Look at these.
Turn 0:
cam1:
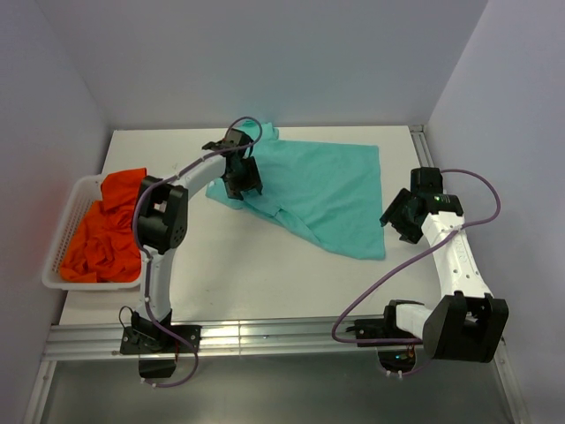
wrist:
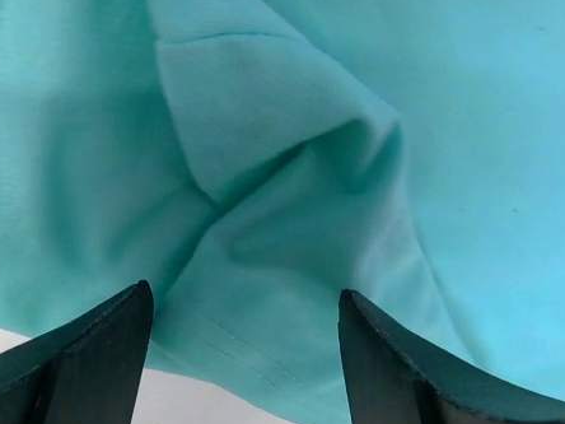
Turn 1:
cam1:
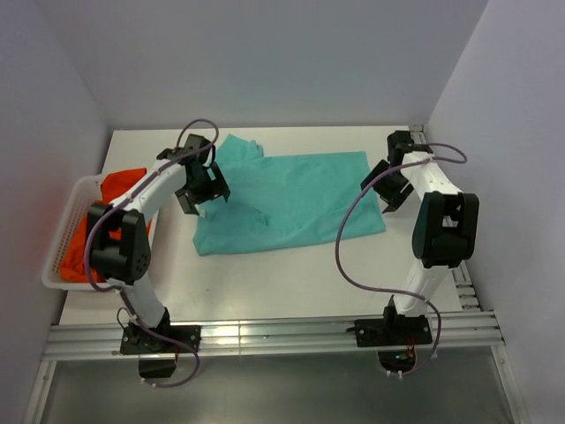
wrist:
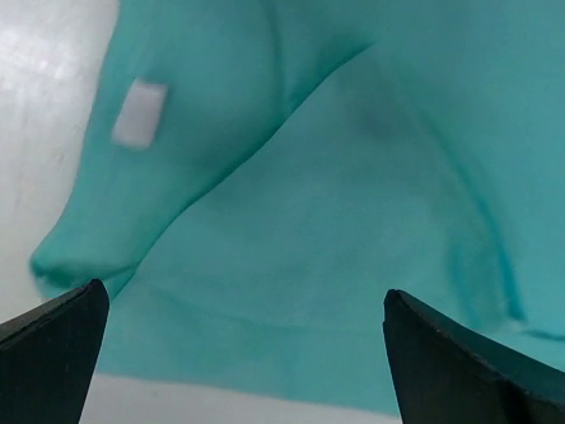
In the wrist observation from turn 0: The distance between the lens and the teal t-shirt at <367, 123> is 14.6 centimetres.
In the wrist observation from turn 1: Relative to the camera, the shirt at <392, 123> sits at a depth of 21.5 centimetres.
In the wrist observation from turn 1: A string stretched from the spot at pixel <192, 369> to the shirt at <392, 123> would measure 16.7 centimetres.
